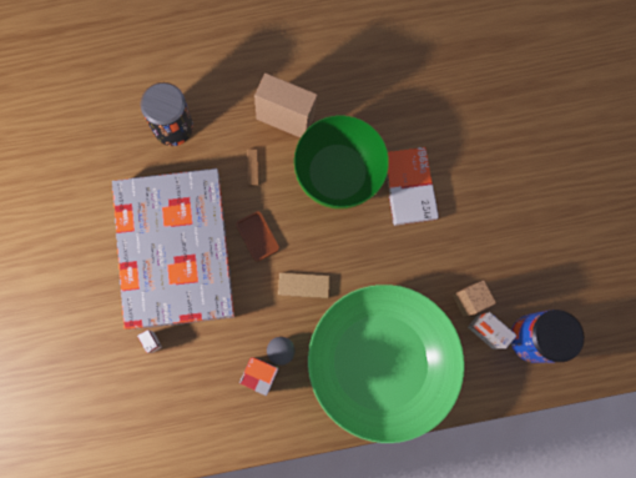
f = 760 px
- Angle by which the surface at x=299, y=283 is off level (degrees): 0°
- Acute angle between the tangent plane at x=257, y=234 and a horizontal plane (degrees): 0°
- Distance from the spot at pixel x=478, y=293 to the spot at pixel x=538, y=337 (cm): 10.2 cm
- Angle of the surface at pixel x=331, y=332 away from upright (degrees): 47°
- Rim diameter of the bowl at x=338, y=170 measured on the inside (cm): 14.1 cm
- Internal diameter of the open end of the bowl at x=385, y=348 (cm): 22.5 cm
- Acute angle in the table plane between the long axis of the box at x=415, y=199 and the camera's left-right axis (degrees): 82°
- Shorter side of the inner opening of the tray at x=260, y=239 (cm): 3.8 cm
